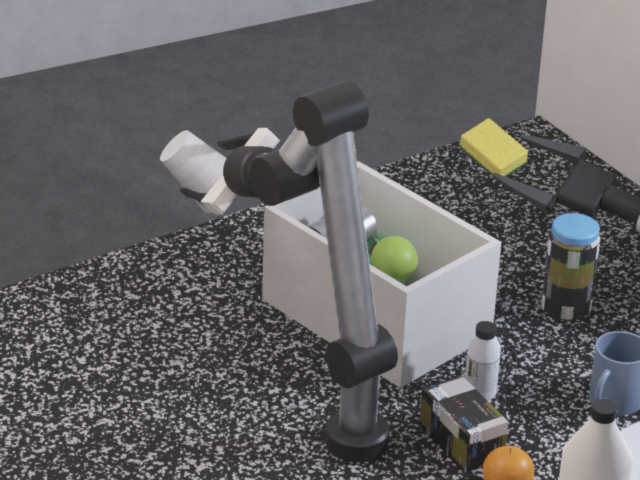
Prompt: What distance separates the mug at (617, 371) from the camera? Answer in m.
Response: 3.1 m

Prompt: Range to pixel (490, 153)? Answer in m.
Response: 3.4 m

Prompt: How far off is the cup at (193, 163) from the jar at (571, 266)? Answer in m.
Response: 0.6 m

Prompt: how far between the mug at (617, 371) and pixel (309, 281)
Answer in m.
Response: 0.5 m

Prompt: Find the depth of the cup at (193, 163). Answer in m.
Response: 3.1 m

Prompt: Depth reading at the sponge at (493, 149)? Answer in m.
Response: 3.4 m

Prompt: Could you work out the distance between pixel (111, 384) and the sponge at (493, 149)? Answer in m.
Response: 0.7 m

